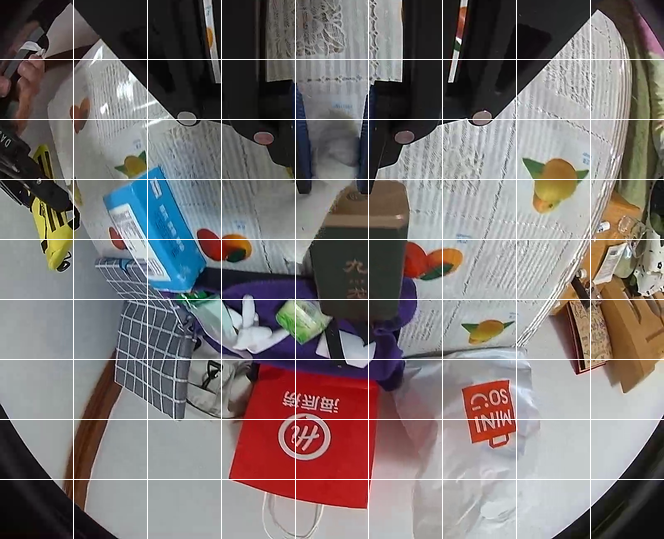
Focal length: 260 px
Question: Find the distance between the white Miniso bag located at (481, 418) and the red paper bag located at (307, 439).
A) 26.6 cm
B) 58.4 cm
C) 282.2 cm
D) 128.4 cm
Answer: A)

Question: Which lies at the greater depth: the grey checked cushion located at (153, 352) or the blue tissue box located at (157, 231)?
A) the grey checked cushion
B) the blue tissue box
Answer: A)

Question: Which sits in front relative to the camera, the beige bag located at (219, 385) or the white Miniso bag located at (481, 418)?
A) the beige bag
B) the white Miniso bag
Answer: B)

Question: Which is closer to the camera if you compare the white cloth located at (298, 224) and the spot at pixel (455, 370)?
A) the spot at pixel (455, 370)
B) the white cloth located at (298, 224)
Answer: B)

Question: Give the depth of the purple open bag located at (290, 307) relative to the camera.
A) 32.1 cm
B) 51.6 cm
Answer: A)

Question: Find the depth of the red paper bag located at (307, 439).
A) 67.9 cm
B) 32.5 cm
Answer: B)

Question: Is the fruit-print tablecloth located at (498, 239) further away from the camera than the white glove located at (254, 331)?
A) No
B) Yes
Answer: A)

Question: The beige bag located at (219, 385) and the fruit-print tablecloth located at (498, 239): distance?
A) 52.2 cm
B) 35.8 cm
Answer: A)

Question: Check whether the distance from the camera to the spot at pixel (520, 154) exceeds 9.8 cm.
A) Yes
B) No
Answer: A)

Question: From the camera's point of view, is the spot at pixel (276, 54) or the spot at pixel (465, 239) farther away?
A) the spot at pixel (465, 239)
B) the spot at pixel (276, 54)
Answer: A)

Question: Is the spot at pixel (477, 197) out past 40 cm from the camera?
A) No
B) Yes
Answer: A)

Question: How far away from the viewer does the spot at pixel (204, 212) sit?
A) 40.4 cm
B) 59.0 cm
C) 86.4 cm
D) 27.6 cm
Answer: D)

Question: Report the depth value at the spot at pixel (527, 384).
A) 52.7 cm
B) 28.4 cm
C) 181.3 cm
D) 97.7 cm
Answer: B)

